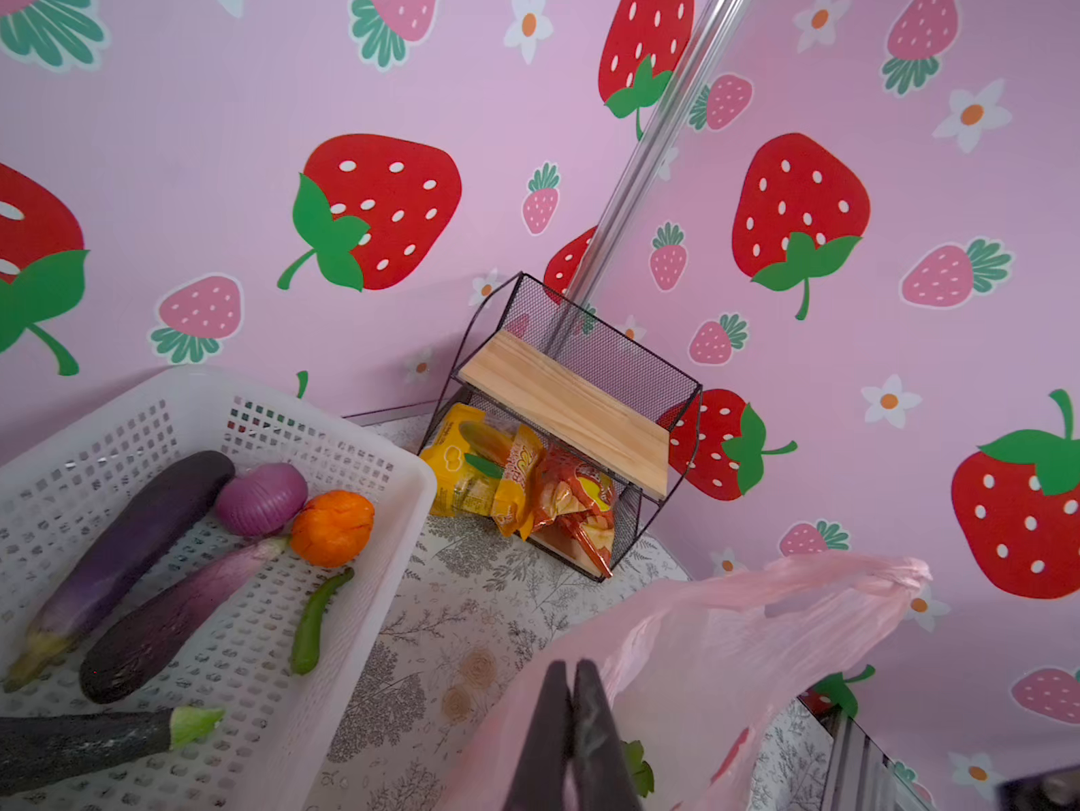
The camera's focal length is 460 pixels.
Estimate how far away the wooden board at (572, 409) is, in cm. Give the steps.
Physical size ~ 28.1 cm
Edge pixels: (478, 351), (666, 467)
Apparent size = sqrt((666 - 478)**2 + (467 - 351)**2) = 221 px
Depth = focal length * physical size / apparent size = 460 * 28.1 / 221 = 58.5 cm
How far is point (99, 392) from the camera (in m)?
0.422
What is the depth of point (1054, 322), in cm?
48.2
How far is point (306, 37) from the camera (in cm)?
36.4
